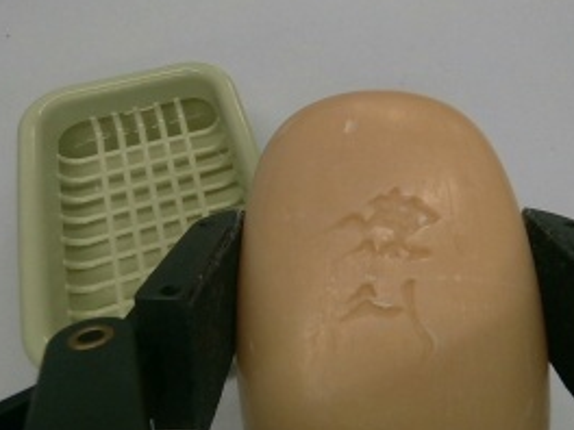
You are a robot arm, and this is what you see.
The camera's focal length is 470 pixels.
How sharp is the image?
It is a little soft and grainy, though the main shapes are still clear.
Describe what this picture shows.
A dark gripper's jaws are on either side of a tan, rounded bar with carved markings, with a pale green dish with a grid inside it on a light surface behind.
Estimate how far from the lens pixel [40, 74] is.
25.1 centimeters.
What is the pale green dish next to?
It is next to a tan, rounded object that looks like a bar of soap.
Distance from camera: which is greater, the dish located at [129, 187] or pixel [168, 389]?
Farther: the dish located at [129, 187]
What's the camera's distance to pixel [246, 244]?
8.3 centimeters from the camera.
